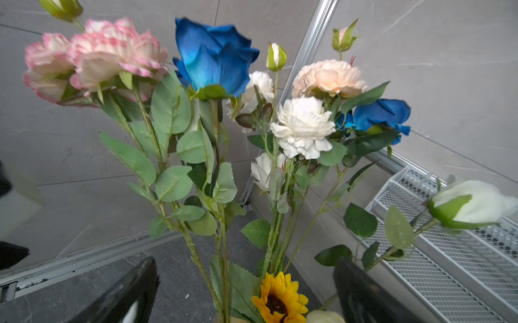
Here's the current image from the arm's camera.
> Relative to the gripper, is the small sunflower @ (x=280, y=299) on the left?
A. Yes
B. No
B
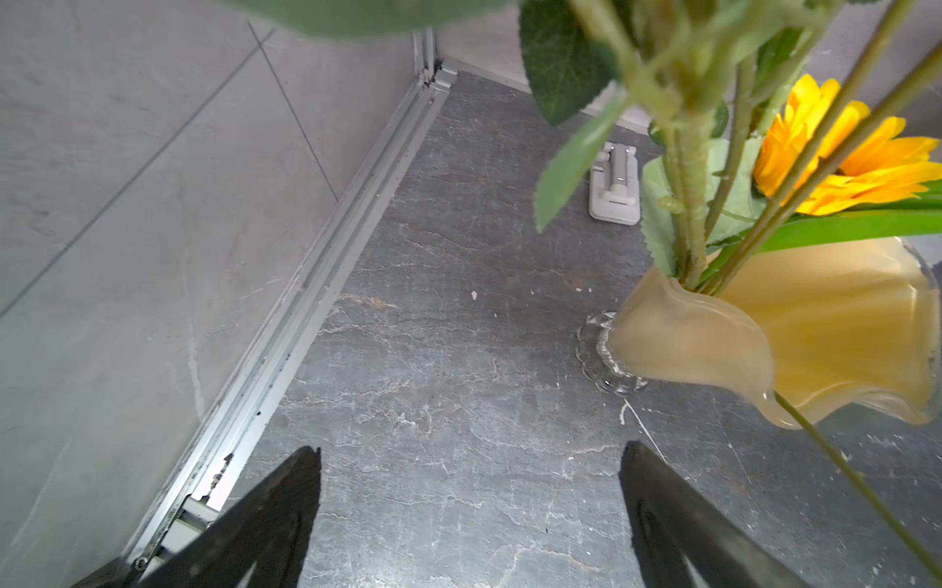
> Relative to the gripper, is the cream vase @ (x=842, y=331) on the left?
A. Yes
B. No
B
